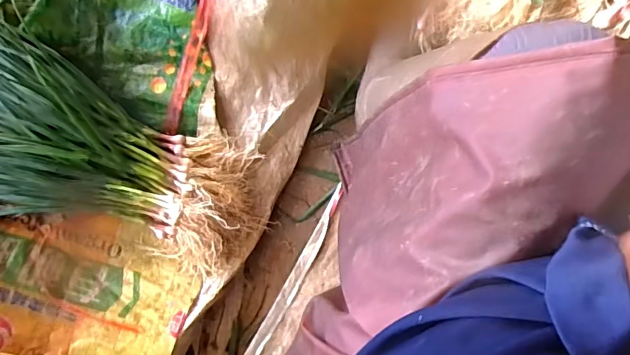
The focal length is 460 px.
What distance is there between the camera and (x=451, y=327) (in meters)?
0.29

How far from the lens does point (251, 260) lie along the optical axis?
0.74 m

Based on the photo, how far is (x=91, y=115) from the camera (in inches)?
25.21

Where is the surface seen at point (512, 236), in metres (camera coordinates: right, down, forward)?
(0.130, 0.039, 0.308)

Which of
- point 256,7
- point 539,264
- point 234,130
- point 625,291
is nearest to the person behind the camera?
point 625,291

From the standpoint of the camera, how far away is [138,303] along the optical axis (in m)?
0.69

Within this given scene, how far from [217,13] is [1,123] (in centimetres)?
33.9

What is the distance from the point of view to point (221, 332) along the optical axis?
73.8 centimetres

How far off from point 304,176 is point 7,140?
0.43 m

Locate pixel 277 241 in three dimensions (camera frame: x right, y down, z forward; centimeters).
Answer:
(-6.1, 10.3, 74.4)

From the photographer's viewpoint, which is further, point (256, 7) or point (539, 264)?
point (256, 7)

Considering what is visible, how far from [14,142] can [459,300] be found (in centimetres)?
63.0

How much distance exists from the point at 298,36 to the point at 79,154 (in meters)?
0.35

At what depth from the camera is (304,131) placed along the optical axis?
2.391 feet

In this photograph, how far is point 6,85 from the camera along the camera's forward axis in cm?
63.6

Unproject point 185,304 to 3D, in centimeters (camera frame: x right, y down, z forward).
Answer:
(-19.6, 19.1, 69.2)

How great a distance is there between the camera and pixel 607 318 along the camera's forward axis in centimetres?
26.3

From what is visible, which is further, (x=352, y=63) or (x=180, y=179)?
(x=352, y=63)

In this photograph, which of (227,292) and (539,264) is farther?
(227,292)

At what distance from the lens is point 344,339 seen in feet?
1.26

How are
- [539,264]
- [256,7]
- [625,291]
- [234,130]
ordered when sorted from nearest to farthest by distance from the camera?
1. [625,291]
2. [539,264]
3. [256,7]
4. [234,130]

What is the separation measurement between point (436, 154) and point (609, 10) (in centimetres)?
24.9

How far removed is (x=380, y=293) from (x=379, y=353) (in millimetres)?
68
